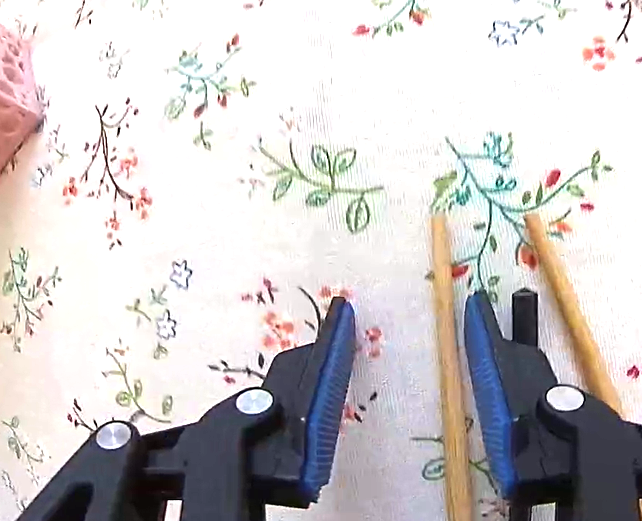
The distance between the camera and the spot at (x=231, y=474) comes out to 70 millimeters.
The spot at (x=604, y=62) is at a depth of 111 millimeters.
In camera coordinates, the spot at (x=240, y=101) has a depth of 153 millimeters.
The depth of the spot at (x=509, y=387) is 79 millimeters.
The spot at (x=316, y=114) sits 142 millimeters from the camera.
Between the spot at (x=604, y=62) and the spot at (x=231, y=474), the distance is 139 millimeters.
